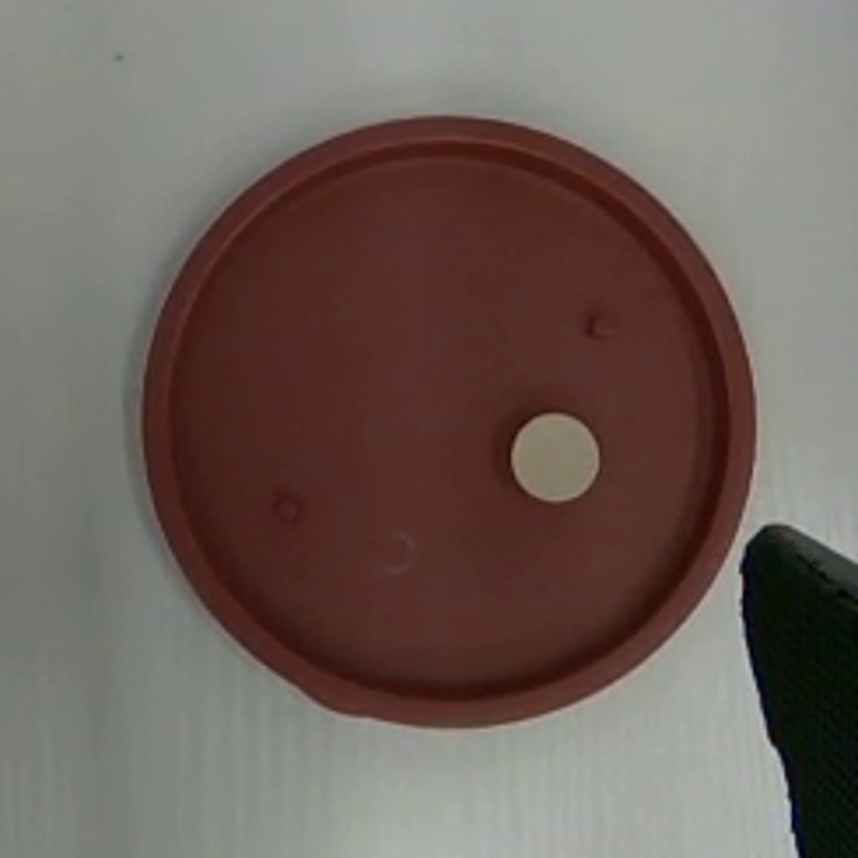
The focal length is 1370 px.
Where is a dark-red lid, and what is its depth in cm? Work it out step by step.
Position in the image: (450, 421)
Endpoints: (420, 119), (475, 726)
Apparent size = sqrt((475 - 420)^2 + (726 - 119)^2) = 609 px
Real size ≈ 14.4 cm
Depth = focal length * real size / apparent size = 1370 * 14.4 / 609 = 32.4 cm
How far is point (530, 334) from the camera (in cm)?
33.1
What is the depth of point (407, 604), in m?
0.323
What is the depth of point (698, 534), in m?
0.324
